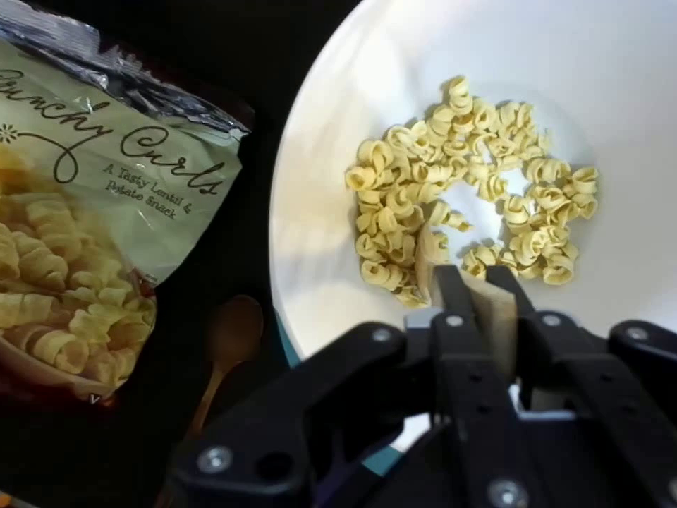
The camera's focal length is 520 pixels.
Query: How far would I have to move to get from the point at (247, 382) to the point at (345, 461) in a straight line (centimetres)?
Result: 36.6 centimetres
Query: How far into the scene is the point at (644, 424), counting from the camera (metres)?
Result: The point at (644, 424) sits about 0.080 metres away.
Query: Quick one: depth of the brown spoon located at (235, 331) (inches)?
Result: 17.8 inches from the camera.
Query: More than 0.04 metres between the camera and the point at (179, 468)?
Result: yes
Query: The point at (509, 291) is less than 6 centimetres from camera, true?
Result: no
